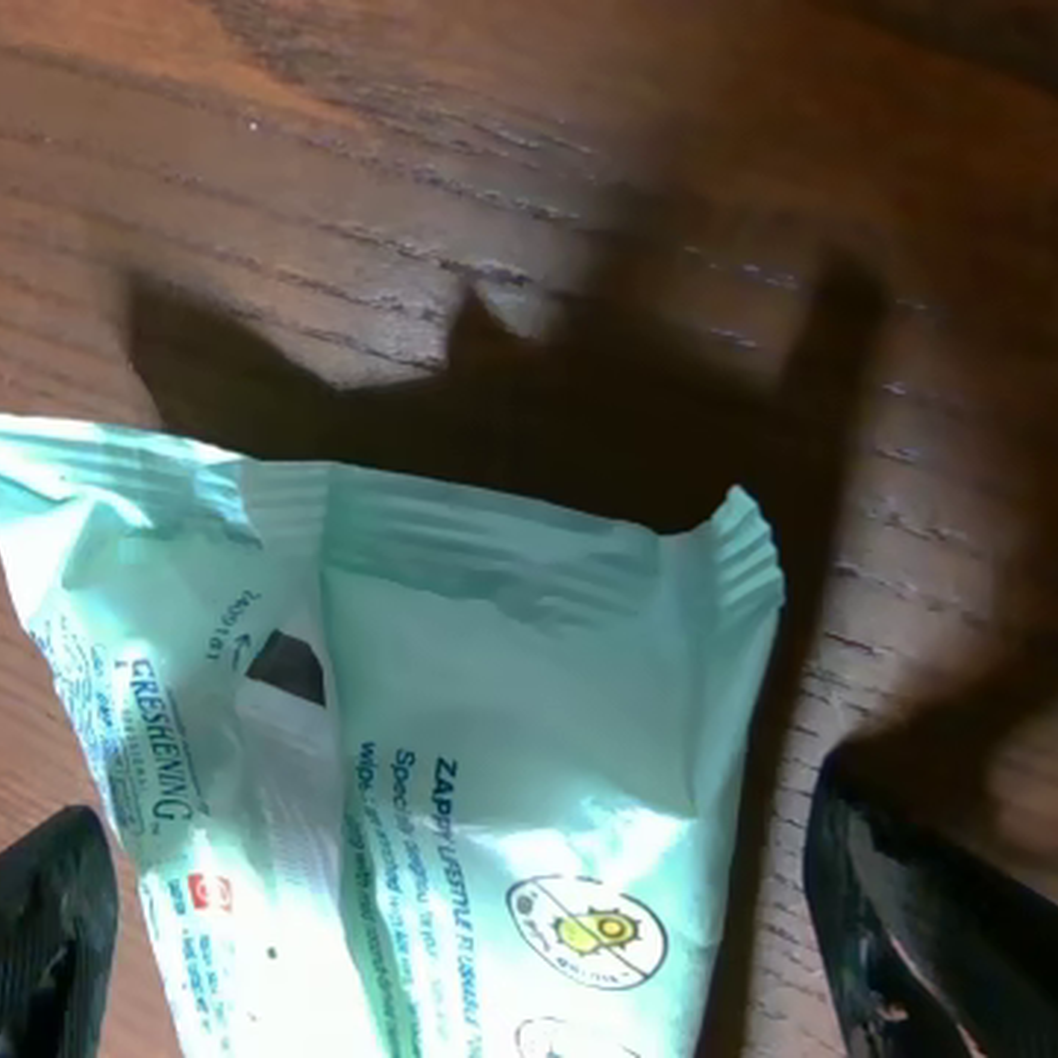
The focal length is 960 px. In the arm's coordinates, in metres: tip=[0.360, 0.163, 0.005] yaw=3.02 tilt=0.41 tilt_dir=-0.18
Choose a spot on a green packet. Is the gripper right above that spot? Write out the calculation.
Green packet: at (409, 677)
Spot straight below the gripper: (436, 875)
Offset right in the image ≈ -0.001 m
Offset up in the image ≈ 0.024 m
Image right, in the arm's axes = (cos(yaw), sin(yaw)) = (cos(3.02), sin(3.02)) = (-0.993, 0.121)
Image up, in the arm's axes = (-sin(yaw), cos(yaw)) = (-0.121, -0.993)
Move = offset right × image right + offset up × image up = -0.001 × (-0.993, 0.121) + 0.024 × (-0.121, -0.993) = (-0.002, -0.024) m
New position = tip + move = (0.360, 0.163) + (-0.002, -0.024) = (0.358, 0.139) m
Length of the move = √((-0.002)² + (-0.024)²) = 0.024 m
Lined up (within 0.02 m)? 0.024 ≥ 0.02, so no
